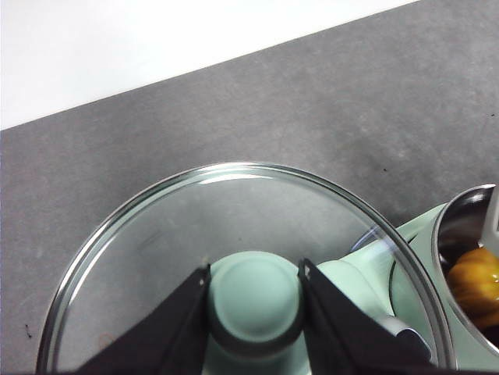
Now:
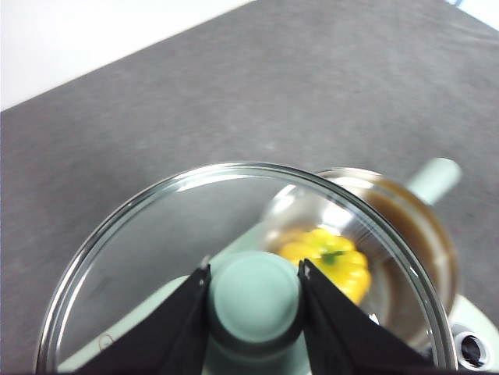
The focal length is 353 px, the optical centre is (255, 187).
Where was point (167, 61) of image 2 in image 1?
[304, 57]
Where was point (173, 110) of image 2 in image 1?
[308, 104]
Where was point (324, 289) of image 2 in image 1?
on the gripper
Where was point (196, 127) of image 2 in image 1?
[329, 124]
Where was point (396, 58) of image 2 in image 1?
out of view
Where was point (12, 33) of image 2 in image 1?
[190, 12]
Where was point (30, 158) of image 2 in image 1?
[181, 128]
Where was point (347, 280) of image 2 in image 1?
out of view
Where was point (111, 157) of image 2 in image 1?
[250, 139]
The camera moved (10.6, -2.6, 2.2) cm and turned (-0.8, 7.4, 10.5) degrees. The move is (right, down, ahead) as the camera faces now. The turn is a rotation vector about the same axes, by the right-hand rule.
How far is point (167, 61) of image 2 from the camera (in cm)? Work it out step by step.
In image 1: (304, 57)
Lens distortion: small
Corrected for the turn = (304, 57) rotated by (0.8, -7.4, -10.5) degrees = (234, 49)
Parallax in x = 234 - 167 = 67 px
Pixels from centre = 234 - 255 = -21 px
Depth = (focal length * move right - pixels from centre * move ahead) / parallax = (353 * 10.6 - (-21) * 2.2) / 67 = (3741.8 - (-46.2)) / 67 = 3788 / 67 = 56.5 cm
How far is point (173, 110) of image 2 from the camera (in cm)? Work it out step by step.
In image 1: (308, 104)
Lens distortion: small
Corrected for the turn = (308, 104) rotated by (0.8, -7.4, -10.5) degrees = (246, 95)
Parallax in x = 246 - 173 = 73 px
Pixels from centre = 246 - 255 = -9 px
Depth = (focal length * move right - pixels from centre * move ahead) / parallax = (353 * 10.6 - (-9) * 2.2) / 73 = (3741.8 - (-19.8)) / 73 = 3761.6 / 73 = 51.5 cm
